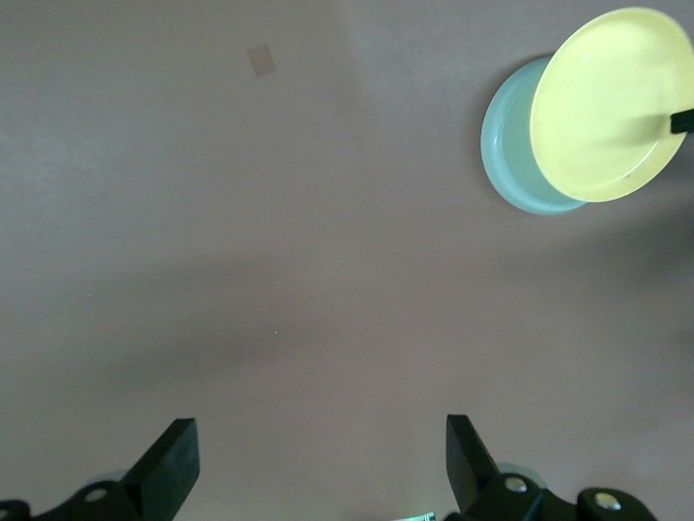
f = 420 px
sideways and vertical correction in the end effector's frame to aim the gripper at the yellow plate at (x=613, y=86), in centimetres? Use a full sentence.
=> Aligning the claw with the yellow plate at (x=613, y=86) in the gripper's frame takes 23.7 centimetres right and 19.9 centimetres up.
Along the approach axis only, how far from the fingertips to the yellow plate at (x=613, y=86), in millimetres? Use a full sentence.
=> Moving straight along its axis, the tool tip reaches the level of the yellow plate at (x=613, y=86) after 215 millimetres.
